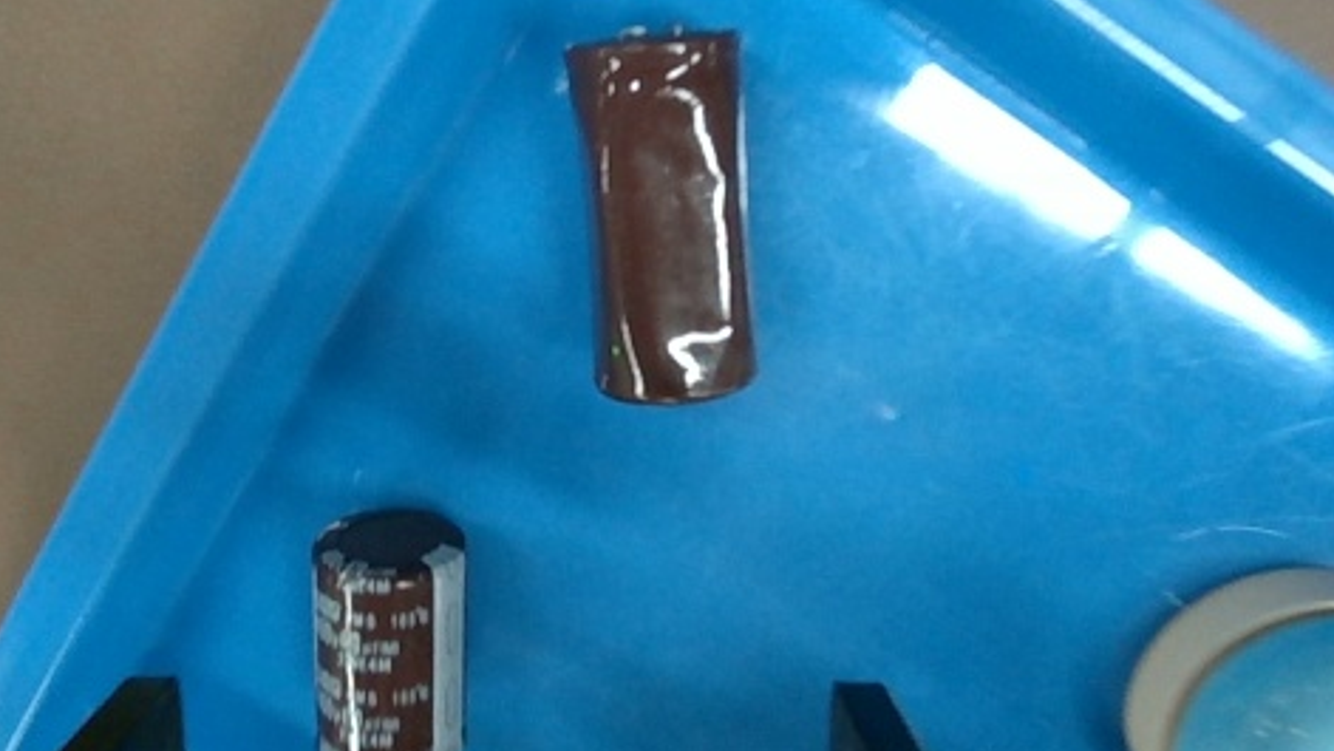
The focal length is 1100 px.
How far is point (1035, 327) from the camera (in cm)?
21.1
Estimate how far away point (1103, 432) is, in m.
0.216
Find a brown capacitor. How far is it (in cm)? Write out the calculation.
Pixel: (667, 216)
Endpoints: (651, 31), (672, 404)
Apparent size = √((672 - 651)² + (404 - 31)²) = 374 px
True size ≈ 6.1 cm
Distance from the camera = focal length · true size / apparent size = 1100 · 6.1 / 374 = 17.9 cm
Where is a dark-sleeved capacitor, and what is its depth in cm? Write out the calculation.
Pixel: (389, 644)
Endpoints: (315, 648), (463, 648)
Apparent size = 463 - 315 = 148 px
True size ≈ 2.7 cm
Distance from the camera = focal length · true size / apparent size = 1100 · 2.7 / 148 = 20.1 cm
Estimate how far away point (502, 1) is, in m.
0.191
